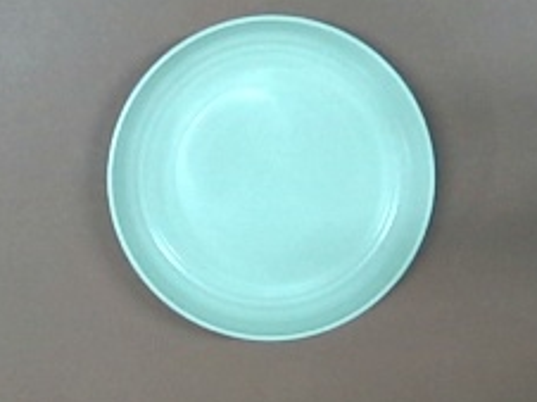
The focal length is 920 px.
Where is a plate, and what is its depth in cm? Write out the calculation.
Position in the image: (274, 153)
Opposite edges: (108, 177), (433, 177)
Size in the image = 433 - 108 = 325 px
Real size ≈ 18.6 cm
Depth = focal length · real size / size in the image = 920 · 18.6 / 325 = 52.7 cm
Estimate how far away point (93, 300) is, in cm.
55.9
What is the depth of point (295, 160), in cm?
54.0
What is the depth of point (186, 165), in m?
0.541
